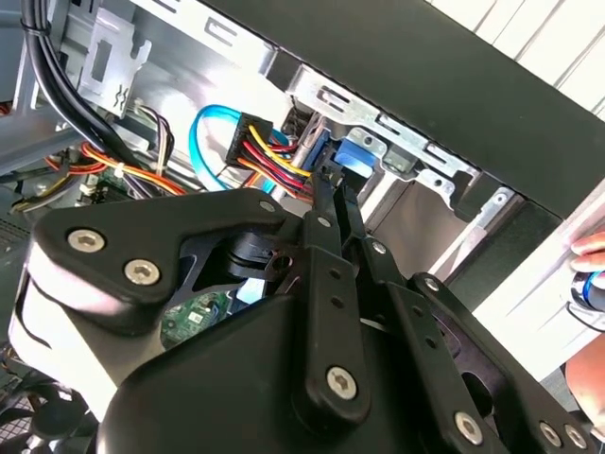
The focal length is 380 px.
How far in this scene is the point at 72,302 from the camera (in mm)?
67

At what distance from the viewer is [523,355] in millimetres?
398

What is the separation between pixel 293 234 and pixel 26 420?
0.366m

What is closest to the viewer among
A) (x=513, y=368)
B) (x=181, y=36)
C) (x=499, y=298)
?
(x=513, y=368)

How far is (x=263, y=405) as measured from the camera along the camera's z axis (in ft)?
0.204

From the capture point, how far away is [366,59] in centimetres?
12.7

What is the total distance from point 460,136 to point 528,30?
0.206m

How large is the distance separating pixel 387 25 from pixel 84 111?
17.2 centimetres

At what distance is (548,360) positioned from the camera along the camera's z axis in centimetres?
39.8

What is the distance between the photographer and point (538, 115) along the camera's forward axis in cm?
13.1

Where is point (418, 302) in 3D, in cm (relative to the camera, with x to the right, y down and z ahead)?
(3.1, 2.1, 9.9)

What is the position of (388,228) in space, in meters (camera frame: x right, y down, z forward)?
(0.073, 0.003, 0.313)

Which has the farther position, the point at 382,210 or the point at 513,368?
the point at 382,210

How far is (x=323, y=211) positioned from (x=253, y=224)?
33 mm

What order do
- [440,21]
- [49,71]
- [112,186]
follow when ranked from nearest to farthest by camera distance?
[440,21] < [49,71] < [112,186]

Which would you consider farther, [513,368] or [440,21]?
[440,21]

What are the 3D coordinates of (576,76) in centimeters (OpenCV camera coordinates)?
(21.1, -11.4, 28.4)

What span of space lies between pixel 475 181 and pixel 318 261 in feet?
0.290

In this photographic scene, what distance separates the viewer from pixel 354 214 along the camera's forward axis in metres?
0.144

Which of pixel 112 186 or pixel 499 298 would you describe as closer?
pixel 112 186

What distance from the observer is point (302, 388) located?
63 mm

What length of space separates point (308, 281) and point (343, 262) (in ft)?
0.052

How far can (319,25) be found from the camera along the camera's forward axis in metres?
0.124
